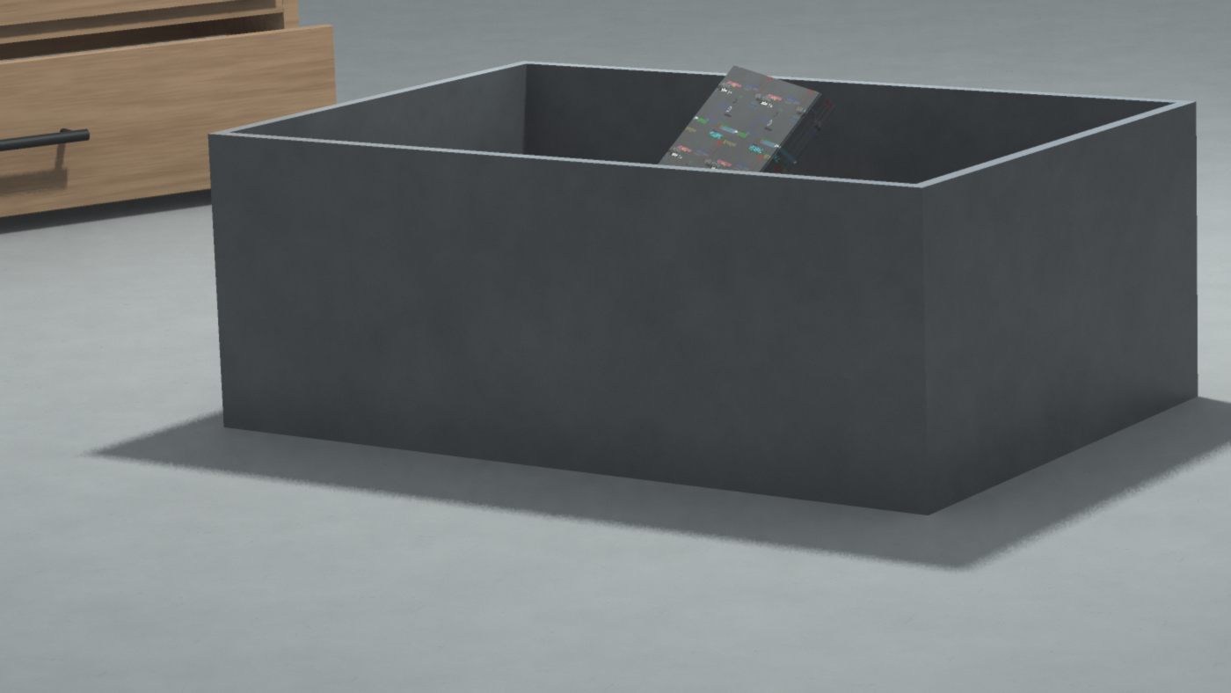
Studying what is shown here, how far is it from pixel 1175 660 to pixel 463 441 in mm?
716

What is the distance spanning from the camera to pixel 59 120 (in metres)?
3.95

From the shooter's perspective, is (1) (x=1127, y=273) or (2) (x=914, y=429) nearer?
(2) (x=914, y=429)

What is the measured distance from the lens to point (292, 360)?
120.23 inches

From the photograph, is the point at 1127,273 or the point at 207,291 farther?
the point at 207,291

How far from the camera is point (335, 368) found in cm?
303.3

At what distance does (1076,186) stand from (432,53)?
2263 millimetres

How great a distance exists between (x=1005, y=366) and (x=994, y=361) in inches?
0.67

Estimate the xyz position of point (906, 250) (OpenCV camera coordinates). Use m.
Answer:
(0.190, -0.063, 2.743)

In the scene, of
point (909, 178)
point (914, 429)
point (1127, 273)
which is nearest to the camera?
point (914, 429)

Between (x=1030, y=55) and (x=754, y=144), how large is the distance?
6.262ft

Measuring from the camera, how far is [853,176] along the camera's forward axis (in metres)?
3.21

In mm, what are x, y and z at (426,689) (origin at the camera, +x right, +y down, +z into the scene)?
(-109, 197, 2414)

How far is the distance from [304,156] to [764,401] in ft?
1.35

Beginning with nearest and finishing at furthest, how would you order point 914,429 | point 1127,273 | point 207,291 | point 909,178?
point 914,429 → point 1127,273 → point 909,178 → point 207,291

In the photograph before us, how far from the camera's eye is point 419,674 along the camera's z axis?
2444 mm

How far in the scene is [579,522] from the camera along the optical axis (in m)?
2.78

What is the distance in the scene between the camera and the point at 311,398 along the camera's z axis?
10.008 feet

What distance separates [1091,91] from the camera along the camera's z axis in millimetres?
4603

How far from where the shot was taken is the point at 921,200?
272.9 centimetres

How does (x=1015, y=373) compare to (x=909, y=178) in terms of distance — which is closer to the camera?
(x=1015, y=373)

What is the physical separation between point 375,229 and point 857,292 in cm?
40.0

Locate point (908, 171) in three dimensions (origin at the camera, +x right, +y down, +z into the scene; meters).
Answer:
(0.223, -0.133, 3.185)
